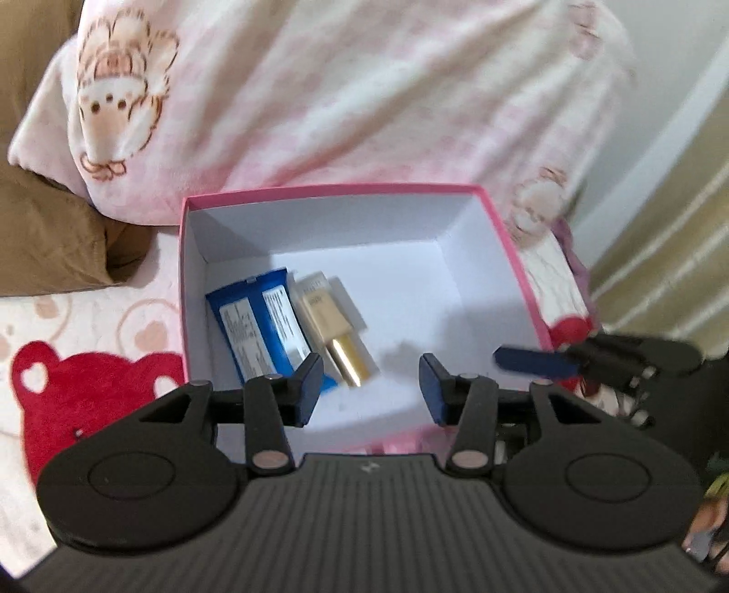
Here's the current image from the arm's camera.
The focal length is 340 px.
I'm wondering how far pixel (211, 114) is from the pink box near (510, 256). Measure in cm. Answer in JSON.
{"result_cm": 29.2}
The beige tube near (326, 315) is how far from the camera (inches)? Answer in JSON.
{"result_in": 12.0}
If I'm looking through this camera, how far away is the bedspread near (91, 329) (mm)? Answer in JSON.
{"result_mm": 251}
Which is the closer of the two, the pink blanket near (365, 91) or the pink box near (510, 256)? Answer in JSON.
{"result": "pink blanket"}
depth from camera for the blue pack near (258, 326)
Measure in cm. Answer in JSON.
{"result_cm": 29.8}
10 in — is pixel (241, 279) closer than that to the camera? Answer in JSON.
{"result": false}
